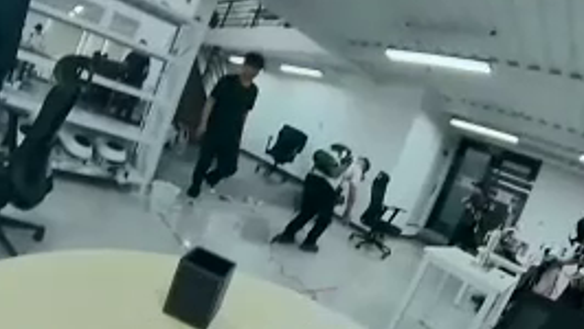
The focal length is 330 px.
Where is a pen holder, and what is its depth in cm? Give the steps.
Position in the image: (200, 286)
Edges: (174, 275), (223, 299)
Size in pixels = sqrt((223 - 174)^2 + (299 - 275)^2) = 55 px
Physical size ≈ 9.6 cm
Depth = focal length * physical size / size in pixels = 330 * 9.6 / 55 = 57.6 cm
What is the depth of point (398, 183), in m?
4.75
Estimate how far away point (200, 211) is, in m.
3.58
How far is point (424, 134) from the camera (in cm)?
469.5
